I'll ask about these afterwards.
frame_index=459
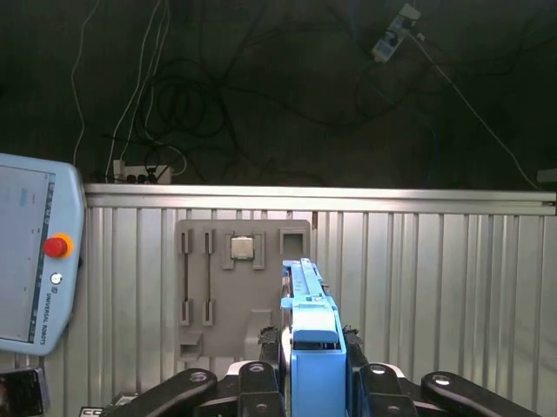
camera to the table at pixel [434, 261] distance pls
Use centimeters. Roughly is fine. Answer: 54 centimetres.
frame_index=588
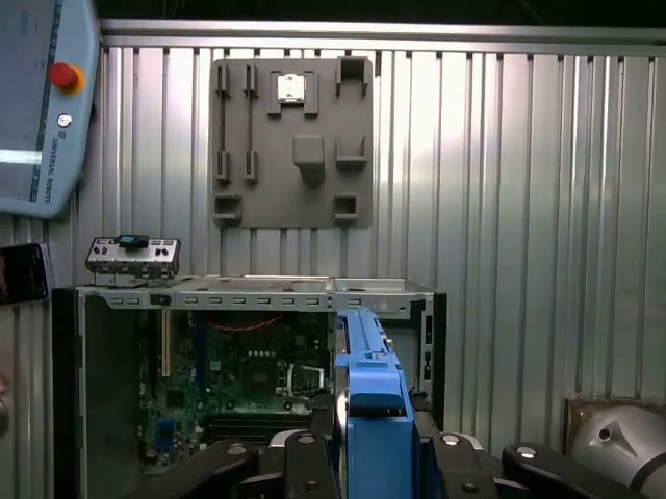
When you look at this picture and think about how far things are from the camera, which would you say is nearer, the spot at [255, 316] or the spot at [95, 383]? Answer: The spot at [95, 383].
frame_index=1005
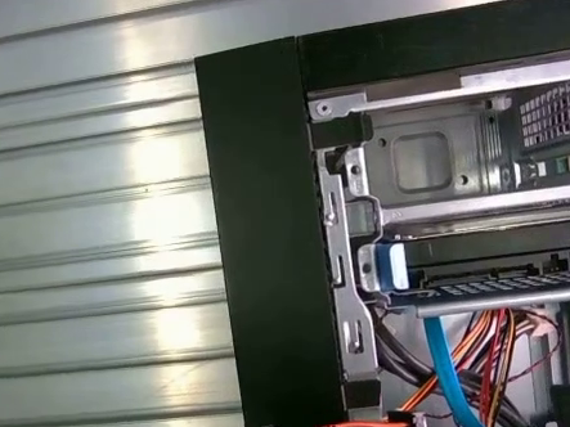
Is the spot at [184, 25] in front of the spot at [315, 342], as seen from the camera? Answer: No.
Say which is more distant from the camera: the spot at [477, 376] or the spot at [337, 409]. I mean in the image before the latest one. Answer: The spot at [477, 376].
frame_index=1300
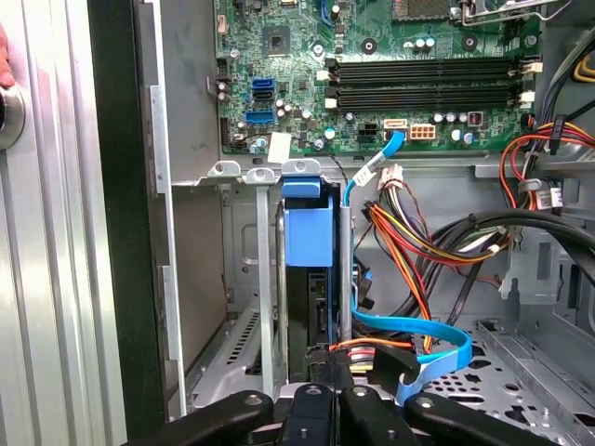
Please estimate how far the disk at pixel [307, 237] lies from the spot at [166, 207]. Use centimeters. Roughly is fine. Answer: 6 centimetres.
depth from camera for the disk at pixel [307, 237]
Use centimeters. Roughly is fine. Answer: 17 centimetres.
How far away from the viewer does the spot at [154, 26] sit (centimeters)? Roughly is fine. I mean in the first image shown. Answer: 137 centimetres.
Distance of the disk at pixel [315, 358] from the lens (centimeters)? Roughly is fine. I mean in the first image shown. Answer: 13 centimetres.
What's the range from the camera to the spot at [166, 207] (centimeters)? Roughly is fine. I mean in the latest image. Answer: 16 centimetres.
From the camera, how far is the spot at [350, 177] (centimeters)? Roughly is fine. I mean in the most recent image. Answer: 31 centimetres.
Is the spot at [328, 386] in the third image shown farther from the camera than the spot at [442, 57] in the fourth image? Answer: No.
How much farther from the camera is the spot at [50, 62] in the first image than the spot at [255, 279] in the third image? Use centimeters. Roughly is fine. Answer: 122 centimetres.
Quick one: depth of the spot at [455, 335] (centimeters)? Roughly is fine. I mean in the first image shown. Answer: 55 centimetres.
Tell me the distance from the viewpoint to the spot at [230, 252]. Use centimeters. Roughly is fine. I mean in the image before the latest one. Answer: 18 centimetres.
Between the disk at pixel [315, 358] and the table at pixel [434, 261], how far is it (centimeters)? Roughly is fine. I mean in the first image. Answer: 47 centimetres.
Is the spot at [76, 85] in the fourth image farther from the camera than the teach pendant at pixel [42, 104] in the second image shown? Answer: No.
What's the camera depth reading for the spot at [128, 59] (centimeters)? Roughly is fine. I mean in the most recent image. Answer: 15 centimetres.
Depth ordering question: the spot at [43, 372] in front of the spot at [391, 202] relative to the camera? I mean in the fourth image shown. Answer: No.
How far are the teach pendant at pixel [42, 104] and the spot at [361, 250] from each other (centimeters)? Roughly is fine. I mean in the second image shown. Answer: 44 centimetres.
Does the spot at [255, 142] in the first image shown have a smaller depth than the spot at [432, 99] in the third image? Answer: No.
